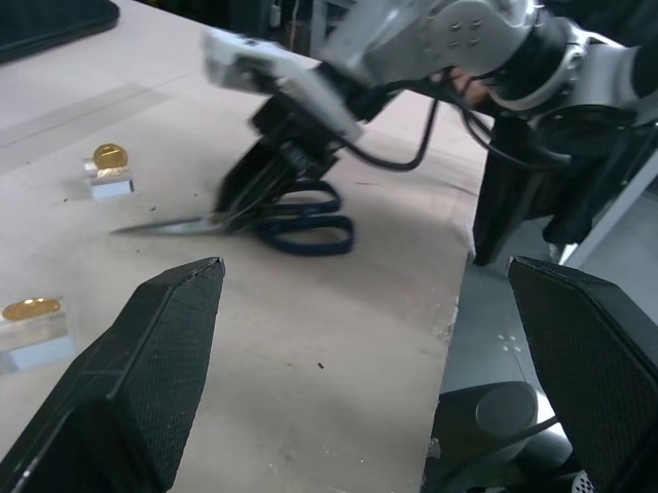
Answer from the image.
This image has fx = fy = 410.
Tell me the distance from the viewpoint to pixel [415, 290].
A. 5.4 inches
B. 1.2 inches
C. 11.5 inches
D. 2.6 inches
C. 11.5 inches
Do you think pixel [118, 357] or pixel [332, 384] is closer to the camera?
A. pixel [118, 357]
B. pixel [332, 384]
A. pixel [118, 357]
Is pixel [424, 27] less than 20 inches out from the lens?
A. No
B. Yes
B. Yes
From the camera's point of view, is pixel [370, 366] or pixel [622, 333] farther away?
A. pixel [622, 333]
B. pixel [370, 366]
B. pixel [370, 366]
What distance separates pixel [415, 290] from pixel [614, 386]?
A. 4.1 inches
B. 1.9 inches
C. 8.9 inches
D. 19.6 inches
C. 8.9 inches
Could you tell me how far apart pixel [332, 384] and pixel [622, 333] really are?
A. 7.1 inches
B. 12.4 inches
A. 7.1 inches
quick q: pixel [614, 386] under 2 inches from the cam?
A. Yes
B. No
B. No
